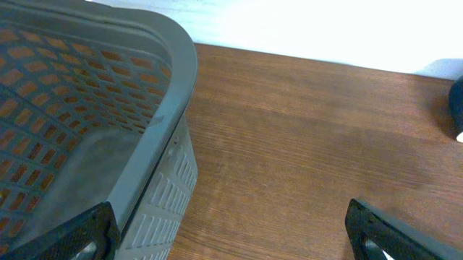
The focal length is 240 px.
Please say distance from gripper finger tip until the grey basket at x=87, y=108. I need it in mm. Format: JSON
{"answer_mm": 405}

